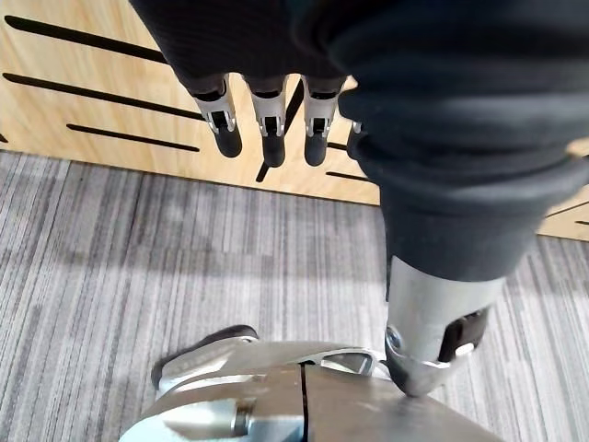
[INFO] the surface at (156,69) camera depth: 13.4 inches
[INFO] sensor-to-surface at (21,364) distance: 18.5 inches
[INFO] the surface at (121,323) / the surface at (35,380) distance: 5.9 inches
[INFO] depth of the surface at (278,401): 3.9 inches
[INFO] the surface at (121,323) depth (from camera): 20.9 inches
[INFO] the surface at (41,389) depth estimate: 18.5 inches
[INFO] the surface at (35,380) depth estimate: 18.5 inches
